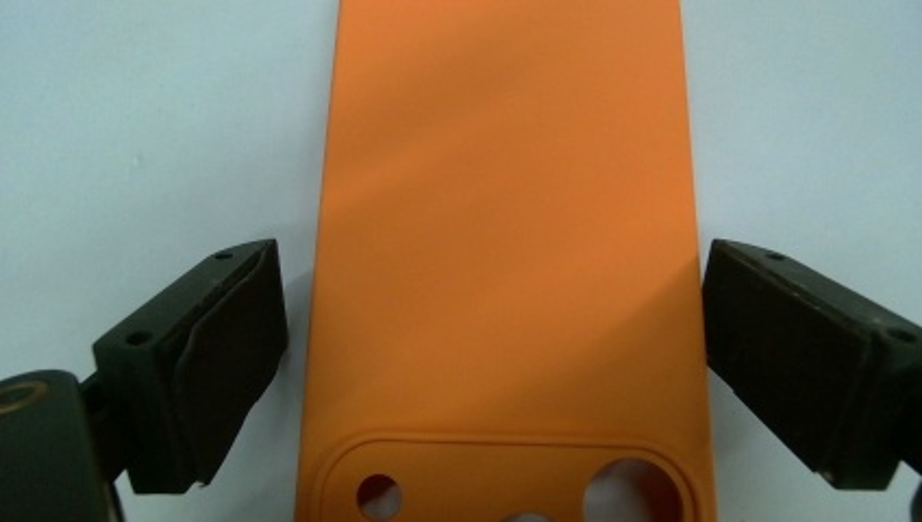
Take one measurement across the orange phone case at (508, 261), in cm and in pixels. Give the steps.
Real size ≈ 6.8 cm
Edge pixels: (316, 261), (696, 261)
Apparent size = 696 - 316 = 380 px
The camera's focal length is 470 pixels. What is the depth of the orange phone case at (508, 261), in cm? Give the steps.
Depth = focal length × real size / apparent size = 470 × 6.8 / 380 = 8.4 cm
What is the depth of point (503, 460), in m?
0.077
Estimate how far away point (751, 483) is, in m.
0.094
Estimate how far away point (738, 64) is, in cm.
11.2
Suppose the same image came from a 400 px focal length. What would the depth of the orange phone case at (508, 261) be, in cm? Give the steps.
Depth = focal length × real size / apparent size = 400 × 6.8 / 380 = 7.2 cm
